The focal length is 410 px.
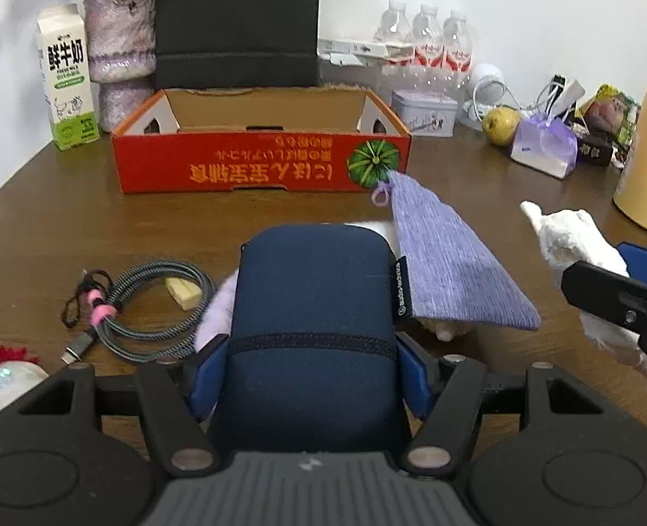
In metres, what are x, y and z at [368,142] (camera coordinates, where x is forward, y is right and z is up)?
(0.408, 0.047, 0.125)

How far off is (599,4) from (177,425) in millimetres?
1064

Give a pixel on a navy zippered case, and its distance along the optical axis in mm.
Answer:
[314,314], 138 mm

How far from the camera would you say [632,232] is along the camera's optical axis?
42.9 centimetres

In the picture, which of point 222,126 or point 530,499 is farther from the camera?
point 222,126

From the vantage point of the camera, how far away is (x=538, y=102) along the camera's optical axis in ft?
2.46

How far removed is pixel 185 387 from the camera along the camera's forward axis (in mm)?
98

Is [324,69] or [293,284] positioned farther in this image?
[324,69]

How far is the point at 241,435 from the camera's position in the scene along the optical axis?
0.375ft

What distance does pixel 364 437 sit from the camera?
0.374 feet

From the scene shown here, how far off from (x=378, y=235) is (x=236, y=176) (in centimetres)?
28.2

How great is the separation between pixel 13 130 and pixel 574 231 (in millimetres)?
931

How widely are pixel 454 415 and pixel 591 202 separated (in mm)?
562

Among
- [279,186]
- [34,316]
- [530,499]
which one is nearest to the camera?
[530,499]

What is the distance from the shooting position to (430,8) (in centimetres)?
60.3

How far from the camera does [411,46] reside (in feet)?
1.85

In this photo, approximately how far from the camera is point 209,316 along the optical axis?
0.677 feet

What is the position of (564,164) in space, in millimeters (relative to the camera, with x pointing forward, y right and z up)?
(535, 377, 148)
